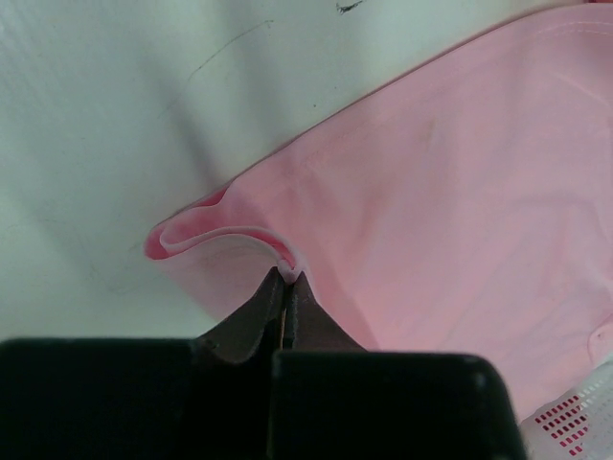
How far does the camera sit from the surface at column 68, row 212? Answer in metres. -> 0.159 metres
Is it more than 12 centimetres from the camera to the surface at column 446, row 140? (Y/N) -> Y
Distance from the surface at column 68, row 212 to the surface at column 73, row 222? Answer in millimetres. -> 6 millimetres
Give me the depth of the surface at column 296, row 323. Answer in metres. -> 0.091 metres
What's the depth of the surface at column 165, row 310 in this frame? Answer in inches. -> 8.2 inches
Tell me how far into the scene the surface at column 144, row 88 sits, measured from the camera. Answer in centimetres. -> 14.4 centimetres
